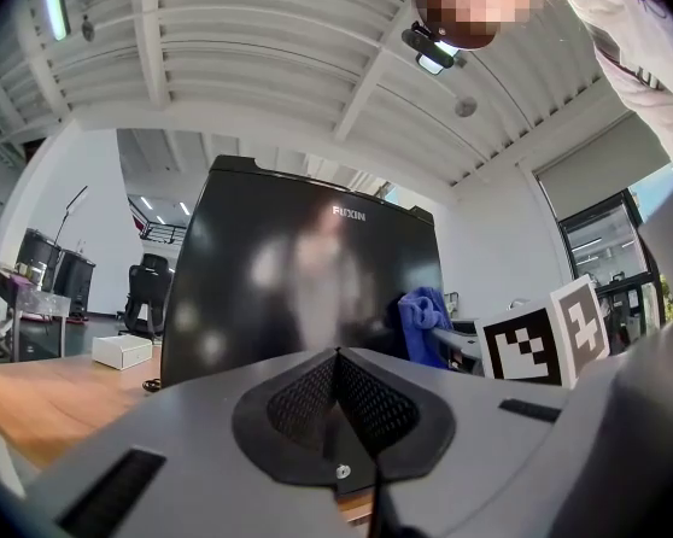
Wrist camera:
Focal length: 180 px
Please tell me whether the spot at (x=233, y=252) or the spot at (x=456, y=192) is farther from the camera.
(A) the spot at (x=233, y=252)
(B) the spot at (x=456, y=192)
(B) the spot at (x=456, y=192)
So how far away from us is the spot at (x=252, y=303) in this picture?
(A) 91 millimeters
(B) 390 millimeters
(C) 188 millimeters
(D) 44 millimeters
(C) 188 millimeters
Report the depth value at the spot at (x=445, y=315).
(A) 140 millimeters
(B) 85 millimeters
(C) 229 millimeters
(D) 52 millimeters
(C) 229 millimeters
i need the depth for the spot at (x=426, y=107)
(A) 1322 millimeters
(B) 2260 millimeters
(A) 1322 millimeters
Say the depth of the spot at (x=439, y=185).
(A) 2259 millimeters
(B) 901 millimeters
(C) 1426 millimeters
(A) 2259 millimeters
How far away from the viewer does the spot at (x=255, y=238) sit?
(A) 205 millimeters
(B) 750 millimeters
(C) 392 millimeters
(A) 205 millimeters
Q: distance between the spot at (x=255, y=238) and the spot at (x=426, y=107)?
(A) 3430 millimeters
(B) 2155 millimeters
(B) 2155 millimeters
